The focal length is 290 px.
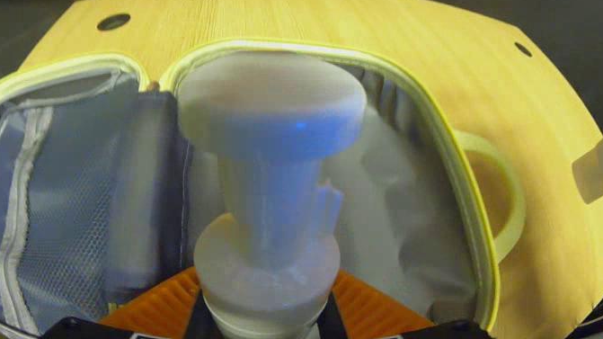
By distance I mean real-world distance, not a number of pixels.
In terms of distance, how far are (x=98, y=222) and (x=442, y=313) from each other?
24.6cm

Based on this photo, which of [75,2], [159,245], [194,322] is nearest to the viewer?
[194,322]

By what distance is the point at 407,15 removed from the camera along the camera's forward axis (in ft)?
1.368

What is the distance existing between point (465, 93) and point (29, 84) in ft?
1.676

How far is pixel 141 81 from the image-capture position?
18.5 cm

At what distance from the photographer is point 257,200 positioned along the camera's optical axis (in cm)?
6.8

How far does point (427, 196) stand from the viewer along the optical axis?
21.2 cm

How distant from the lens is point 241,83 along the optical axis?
0.058 meters

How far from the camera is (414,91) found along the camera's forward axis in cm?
23.6

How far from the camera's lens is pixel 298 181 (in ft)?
0.212

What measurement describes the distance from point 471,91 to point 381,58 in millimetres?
192

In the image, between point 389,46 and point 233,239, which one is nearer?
point 233,239

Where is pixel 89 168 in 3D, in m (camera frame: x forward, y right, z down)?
(0.168, -0.153, 0.002)

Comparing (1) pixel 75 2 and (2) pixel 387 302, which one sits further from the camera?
(1) pixel 75 2

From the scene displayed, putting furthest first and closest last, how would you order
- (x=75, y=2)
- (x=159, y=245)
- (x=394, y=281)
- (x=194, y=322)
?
1. (x=75, y=2)
2. (x=394, y=281)
3. (x=159, y=245)
4. (x=194, y=322)

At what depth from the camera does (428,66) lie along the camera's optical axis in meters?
0.346

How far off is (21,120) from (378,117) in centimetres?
35.3

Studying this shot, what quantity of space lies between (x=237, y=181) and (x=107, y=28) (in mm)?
434

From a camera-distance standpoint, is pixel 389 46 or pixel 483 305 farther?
pixel 389 46

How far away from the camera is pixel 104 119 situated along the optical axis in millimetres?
189

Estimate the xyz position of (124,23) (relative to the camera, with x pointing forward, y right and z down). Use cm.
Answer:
(31.4, -25.7, -24.4)

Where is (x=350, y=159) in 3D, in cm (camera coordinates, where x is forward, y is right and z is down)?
(23.7, 4.1, -0.9)

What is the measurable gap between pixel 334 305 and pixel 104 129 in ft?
0.683
